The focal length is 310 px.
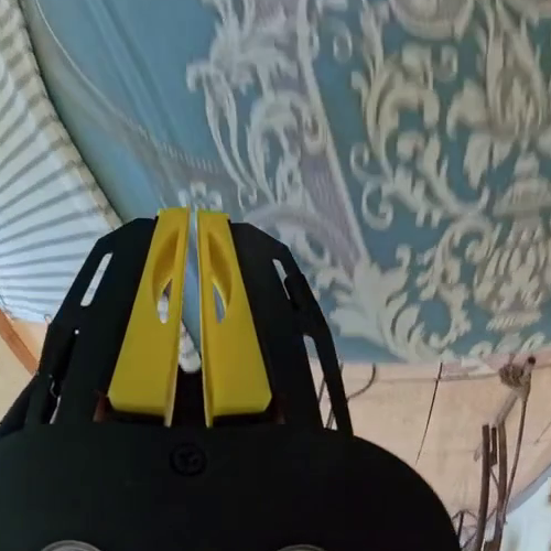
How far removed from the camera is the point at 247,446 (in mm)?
54

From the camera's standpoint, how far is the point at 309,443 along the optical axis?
0.057 m

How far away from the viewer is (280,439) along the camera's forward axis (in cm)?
5.6

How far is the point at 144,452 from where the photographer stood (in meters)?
0.047

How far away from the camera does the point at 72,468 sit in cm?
4.1

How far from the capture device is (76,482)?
40mm

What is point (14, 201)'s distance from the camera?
0.207m

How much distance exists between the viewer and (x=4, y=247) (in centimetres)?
25.7
